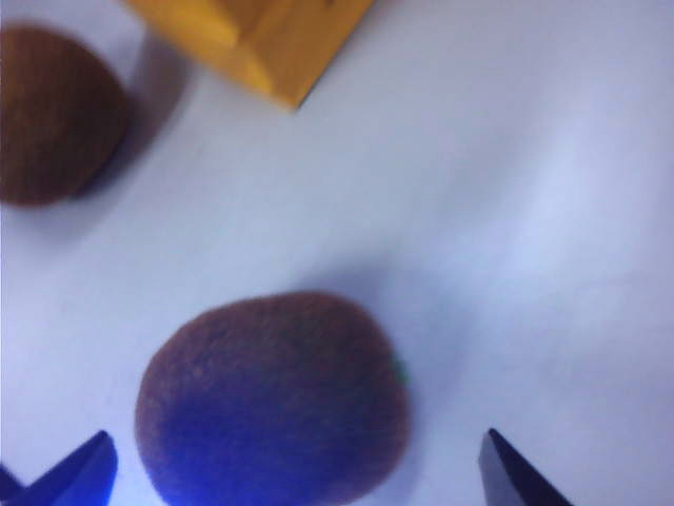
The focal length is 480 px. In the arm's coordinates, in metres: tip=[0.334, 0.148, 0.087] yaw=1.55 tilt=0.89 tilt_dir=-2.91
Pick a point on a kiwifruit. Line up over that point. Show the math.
Kiwifruit: pixel (64, 113)
Spot straight below the gripper: (323, 433)
Offset right in the image ≈ -0.103 m
Offset up in the image ≈ 0.104 m
Image right, in the arm's axes = (cos(yaw), sin(yaw)) = (cos(1.55), sin(1.55)) = (0.021, 1.000)
Image up, in the arm's axes = (-sin(yaw), cos(yaw)) = (-1.000, 0.021)
Move = offset right * image right + offset up * image up = -0.103 * (0.021, 1.000) + 0.104 * (-1.000, 0.021) = (-0.106, -0.101) m
Goal = tip + move = (0.334, 0.148) + (-0.106, -0.101) = (0.228, 0.047) m
Distance to move = sqrt((-0.106)^2 + (-0.101)^2) = 0.146 m
Already lined up (within 0.02 m)? 0.146 >= 0.02, so no
